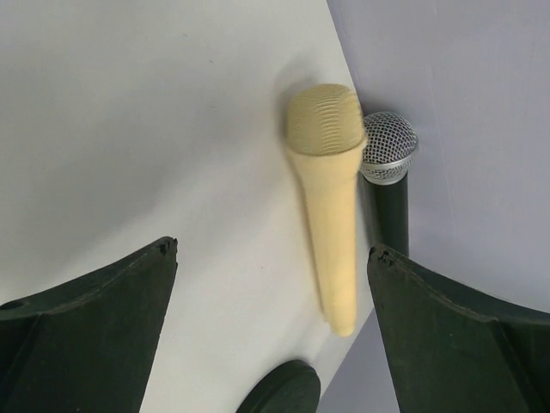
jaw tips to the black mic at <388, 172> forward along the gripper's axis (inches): 4.0
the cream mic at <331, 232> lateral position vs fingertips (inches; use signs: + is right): +1.7
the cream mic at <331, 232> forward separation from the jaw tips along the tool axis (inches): 2.3
